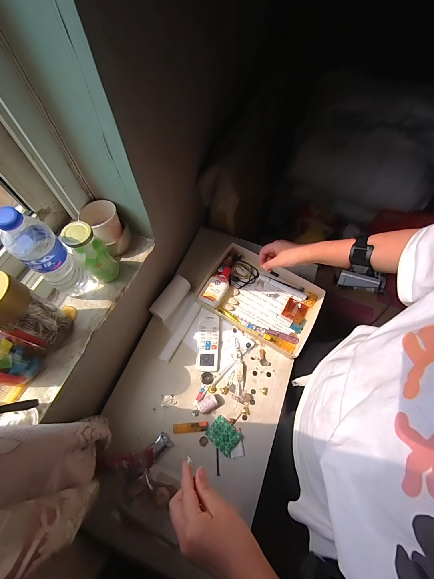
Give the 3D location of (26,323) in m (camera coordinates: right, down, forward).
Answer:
(-0.298, 0.053, 0.391)

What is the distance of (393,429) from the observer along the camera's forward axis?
241 mm

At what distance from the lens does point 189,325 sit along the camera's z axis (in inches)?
26.81

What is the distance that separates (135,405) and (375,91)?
46.93 inches

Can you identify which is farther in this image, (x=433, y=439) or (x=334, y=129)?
(x=334, y=129)

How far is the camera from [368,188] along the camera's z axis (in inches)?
41.40

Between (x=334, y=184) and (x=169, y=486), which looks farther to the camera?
(x=334, y=184)

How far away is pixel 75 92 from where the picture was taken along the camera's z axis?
327mm

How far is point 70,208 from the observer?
49.1 centimetres

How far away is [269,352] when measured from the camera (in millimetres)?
661

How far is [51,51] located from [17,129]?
12.1cm

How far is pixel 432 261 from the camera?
13.04 inches

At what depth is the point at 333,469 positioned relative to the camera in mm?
274

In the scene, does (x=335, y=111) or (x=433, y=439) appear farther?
(x=335, y=111)

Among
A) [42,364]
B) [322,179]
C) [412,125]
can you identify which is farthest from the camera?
[322,179]

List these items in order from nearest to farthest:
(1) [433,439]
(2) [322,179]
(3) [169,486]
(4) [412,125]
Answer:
(1) [433,439] → (3) [169,486] → (4) [412,125] → (2) [322,179]

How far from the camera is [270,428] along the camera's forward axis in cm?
58.5

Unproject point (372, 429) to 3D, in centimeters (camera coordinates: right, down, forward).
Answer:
(16.4, 14.8, 26.6)

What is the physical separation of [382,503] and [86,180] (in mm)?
617

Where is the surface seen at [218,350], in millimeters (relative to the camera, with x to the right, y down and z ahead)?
(5, 156, 644)

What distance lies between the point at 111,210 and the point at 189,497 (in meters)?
0.500

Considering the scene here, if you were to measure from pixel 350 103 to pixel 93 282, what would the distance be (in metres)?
0.996

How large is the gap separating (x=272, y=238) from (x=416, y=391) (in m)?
0.876
